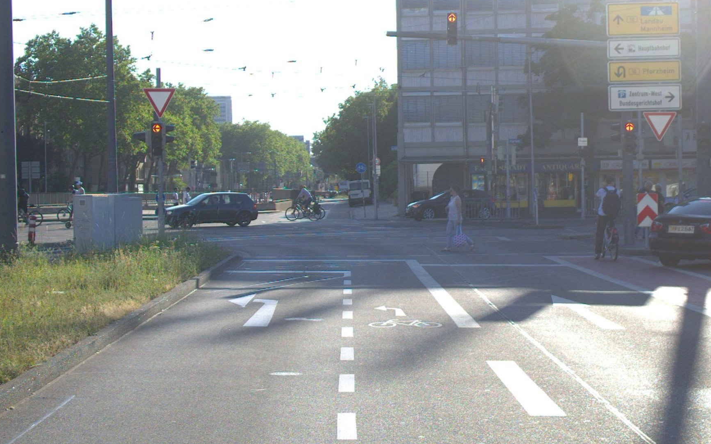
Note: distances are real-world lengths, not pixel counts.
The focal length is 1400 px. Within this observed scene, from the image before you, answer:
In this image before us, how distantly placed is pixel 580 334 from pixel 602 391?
4038mm

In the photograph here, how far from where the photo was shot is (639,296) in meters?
20.1

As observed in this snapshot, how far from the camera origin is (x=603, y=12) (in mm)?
71190

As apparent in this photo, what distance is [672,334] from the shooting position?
1496cm

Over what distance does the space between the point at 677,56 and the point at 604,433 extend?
2830 centimetres

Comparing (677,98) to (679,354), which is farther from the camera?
(677,98)

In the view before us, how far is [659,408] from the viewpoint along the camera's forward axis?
978cm

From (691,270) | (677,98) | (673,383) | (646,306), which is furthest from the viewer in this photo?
(677,98)

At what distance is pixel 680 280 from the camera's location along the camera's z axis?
23.7m

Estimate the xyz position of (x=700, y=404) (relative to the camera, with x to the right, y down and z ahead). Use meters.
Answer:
(2.48, 1.31, 10.07)

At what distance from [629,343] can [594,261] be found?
581 inches

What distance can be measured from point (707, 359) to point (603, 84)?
60.6 m

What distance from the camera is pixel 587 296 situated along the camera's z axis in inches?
785

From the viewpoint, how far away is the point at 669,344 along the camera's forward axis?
46.2ft

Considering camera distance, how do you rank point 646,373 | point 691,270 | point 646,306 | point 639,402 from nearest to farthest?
point 639,402 < point 646,373 < point 646,306 < point 691,270

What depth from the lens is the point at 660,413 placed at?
968 centimetres

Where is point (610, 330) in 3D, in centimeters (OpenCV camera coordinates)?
(275, 116, 1510)

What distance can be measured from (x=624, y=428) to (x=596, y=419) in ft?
1.09

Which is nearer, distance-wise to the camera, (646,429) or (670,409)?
(646,429)

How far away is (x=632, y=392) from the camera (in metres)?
10.7

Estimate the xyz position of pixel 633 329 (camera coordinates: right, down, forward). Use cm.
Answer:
(307, 117, 1547)

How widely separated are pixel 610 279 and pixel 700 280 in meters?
1.55

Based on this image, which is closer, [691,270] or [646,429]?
[646,429]
